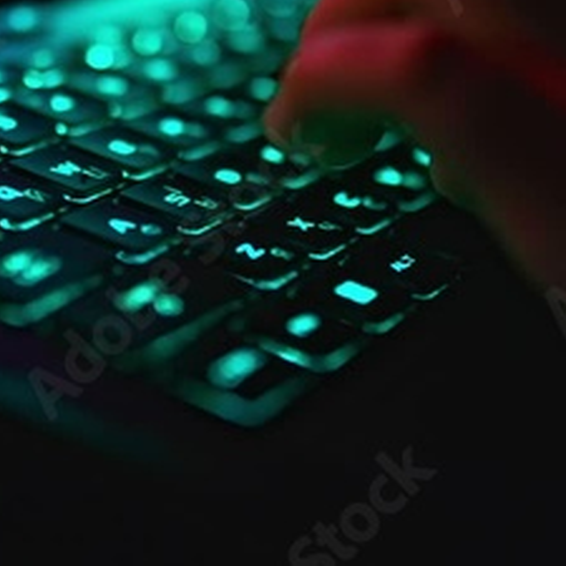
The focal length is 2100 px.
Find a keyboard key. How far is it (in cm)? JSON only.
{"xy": [154, 310], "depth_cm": 31.8}
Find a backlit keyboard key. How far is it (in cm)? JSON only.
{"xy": [31, 275], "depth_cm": 32.2}
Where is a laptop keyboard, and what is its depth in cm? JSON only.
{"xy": [111, 189], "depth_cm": 36.5}
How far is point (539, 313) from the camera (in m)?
0.339
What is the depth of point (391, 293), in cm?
33.7
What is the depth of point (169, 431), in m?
0.295
